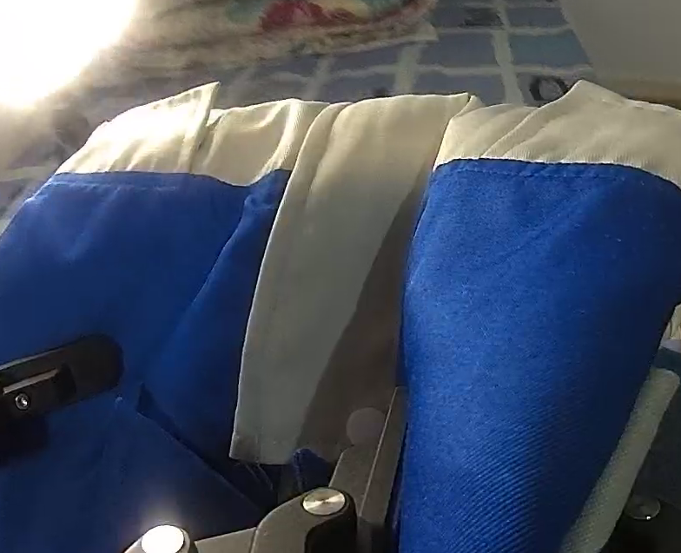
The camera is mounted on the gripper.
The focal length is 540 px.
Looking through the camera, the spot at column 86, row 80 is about 37.9 in away.
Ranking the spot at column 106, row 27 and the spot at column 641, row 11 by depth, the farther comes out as the spot at column 641, row 11.
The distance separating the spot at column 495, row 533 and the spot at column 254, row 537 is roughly 1.4 in.
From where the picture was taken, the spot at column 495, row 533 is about 2.6 in away.
